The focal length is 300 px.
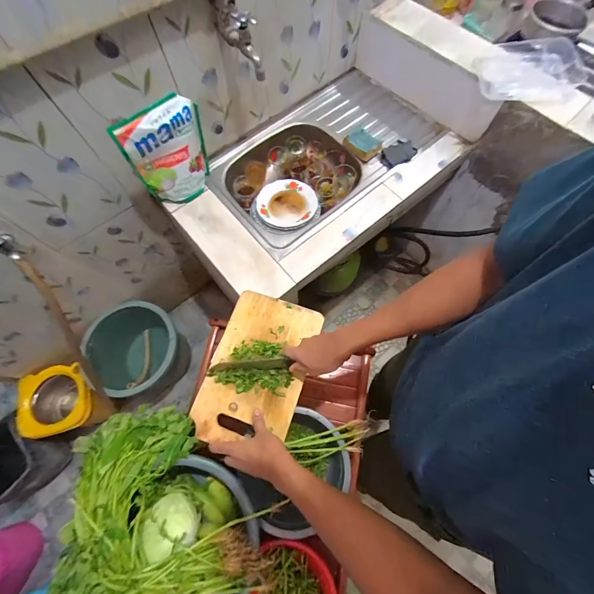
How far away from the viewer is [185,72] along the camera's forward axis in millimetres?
702

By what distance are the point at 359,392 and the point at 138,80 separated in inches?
34.63

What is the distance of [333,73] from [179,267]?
0.890m

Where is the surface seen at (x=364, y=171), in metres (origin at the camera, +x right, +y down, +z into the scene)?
(0.199, -0.370, 0.893)

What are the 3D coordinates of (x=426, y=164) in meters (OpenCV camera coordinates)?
(0.378, -0.390, 0.889)

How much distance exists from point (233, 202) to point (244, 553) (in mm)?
806

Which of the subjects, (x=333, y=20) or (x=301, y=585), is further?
(x=333, y=20)

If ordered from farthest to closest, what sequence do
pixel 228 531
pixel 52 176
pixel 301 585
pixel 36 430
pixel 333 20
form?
pixel 36 430
pixel 333 20
pixel 52 176
pixel 301 585
pixel 228 531

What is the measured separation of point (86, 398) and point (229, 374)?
3.203ft

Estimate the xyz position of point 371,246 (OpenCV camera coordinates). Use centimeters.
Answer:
(34.1, -22.9, 138.4)

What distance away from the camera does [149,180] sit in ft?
2.566

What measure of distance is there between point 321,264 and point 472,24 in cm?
131.3

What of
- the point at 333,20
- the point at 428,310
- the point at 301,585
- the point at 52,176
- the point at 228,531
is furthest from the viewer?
the point at 333,20

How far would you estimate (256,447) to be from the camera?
0.484 metres

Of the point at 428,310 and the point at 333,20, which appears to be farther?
the point at 333,20

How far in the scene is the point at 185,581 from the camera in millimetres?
486

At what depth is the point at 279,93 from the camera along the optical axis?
920 mm

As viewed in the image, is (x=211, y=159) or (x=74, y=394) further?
(x=74, y=394)

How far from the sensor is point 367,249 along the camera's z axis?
1.388 meters

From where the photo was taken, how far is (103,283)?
1038mm

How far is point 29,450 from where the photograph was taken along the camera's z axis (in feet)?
3.663

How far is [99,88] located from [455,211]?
3.685 ft

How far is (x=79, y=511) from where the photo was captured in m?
0.504
